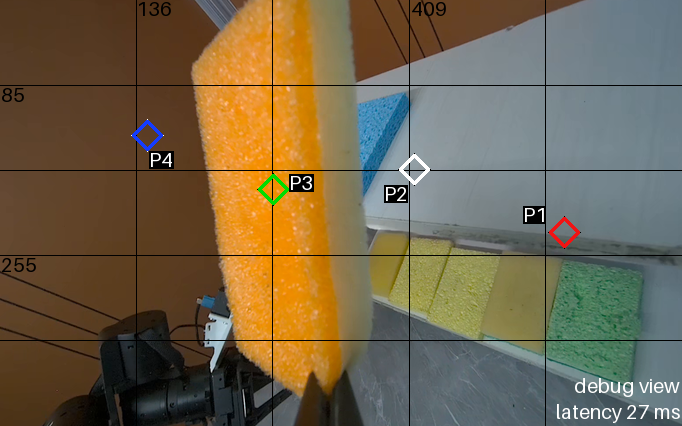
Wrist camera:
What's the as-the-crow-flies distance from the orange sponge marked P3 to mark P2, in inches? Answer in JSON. {"answer_in": 7.2}
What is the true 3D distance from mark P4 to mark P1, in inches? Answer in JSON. {"answer_in": 27.2}
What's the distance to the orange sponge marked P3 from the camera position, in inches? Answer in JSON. {"answer_in": 3.4}
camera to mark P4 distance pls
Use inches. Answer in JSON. {"answer_in": 23.3}
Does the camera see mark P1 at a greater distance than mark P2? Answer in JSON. {"answer": false}
